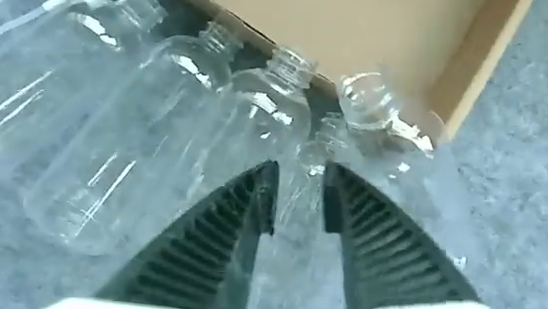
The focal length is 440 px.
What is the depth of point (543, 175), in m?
0.231
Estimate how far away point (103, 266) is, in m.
0.202
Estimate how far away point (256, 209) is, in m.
0.112
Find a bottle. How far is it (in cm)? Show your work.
Location: (111, 185)
Edge pixels: (66, 244), (239, 41)
Apparent span = sqrt((239 - 66)^2 + (244 - 41)^2) = 267 px
Physical span: about 12.0 cm
Depth = focal length * physical span / apparent span = 440 * 12.0 / 267 = 19.8 cm
